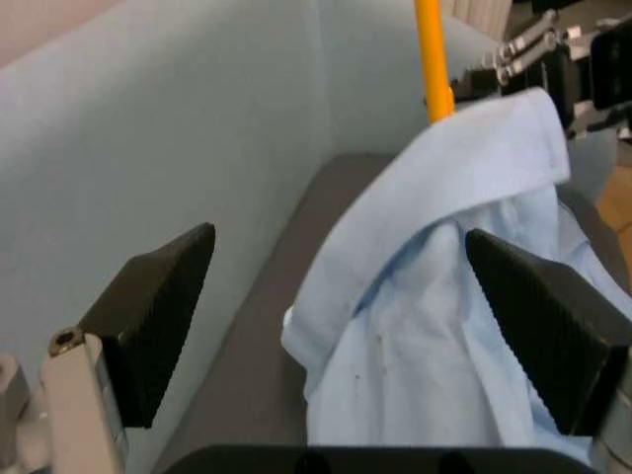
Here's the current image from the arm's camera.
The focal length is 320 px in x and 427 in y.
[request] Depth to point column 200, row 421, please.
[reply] 49.4 cm
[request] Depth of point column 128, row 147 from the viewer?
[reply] 35.4 cm
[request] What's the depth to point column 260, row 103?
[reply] 53.6 cm
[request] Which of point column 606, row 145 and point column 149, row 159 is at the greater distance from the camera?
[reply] Point column 606, row 145
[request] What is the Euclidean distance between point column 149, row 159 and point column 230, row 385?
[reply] 29.1 cm
